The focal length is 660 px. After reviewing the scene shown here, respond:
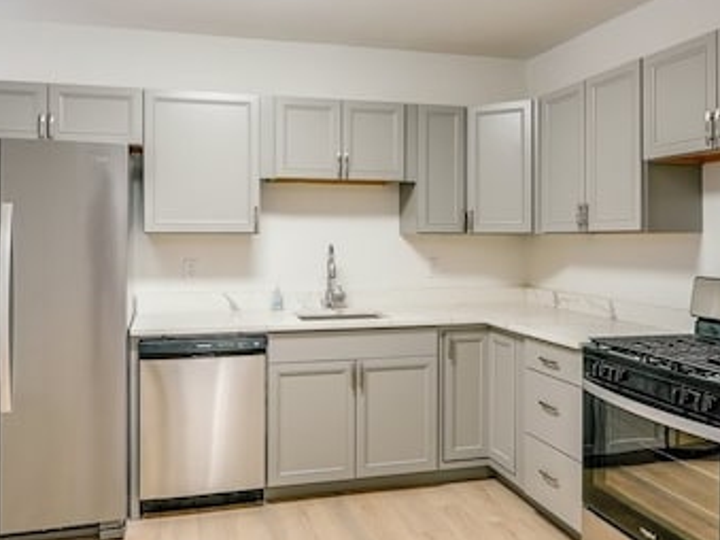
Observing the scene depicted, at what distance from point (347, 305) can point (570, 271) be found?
1.38m

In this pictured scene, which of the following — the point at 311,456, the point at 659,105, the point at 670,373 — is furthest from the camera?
the point at 311,456

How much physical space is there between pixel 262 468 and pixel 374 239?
1559 millimetres

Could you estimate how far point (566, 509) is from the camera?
301 centimetres

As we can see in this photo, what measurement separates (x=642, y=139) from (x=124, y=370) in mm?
2582

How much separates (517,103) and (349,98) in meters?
0.99

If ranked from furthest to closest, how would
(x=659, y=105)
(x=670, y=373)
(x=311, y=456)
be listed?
(x=311, y=456) → (x=659, y=105) → (x=670, y=373)

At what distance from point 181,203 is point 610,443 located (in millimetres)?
2383

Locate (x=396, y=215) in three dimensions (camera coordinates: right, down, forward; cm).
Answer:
(23, -35, 422)

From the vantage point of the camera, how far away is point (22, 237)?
2.82 metres

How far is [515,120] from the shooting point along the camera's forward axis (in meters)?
3.80

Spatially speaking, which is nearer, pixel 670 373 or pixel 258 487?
pixel 670 373

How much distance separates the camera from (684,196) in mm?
3060

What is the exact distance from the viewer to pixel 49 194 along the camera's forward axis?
285cm

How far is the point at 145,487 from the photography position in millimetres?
3207

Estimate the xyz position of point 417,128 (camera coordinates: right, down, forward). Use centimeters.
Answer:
(34, -85, 391)

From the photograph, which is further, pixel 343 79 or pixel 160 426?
pixel 343 79

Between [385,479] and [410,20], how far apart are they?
2484mm

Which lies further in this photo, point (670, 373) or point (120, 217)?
point (120, 217)

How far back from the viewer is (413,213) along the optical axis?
4017 millimetres

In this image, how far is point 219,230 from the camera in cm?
361

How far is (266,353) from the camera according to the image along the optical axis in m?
3.36

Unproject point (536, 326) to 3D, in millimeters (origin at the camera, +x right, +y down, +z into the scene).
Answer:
(878, 275, 3330)
